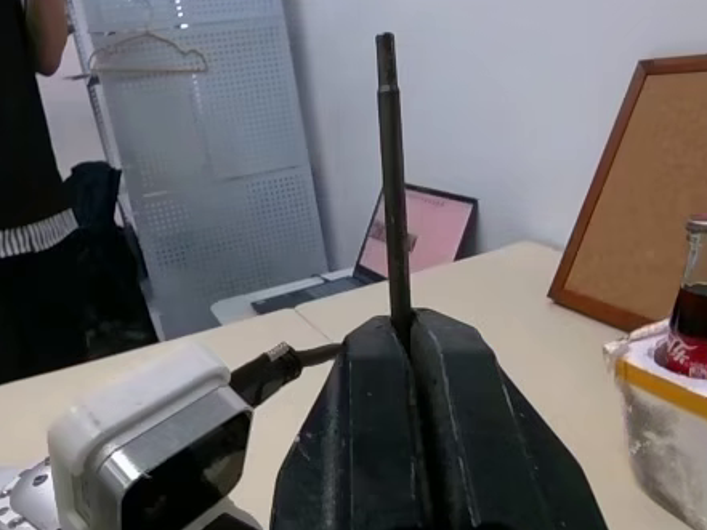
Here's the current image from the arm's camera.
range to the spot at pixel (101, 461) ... 14cm
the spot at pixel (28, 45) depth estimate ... 95cm
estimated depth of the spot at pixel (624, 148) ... 68cm
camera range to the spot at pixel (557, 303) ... 70cm
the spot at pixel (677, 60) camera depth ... 64cm
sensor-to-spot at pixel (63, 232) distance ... 100cm
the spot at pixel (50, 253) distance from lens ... 99cm
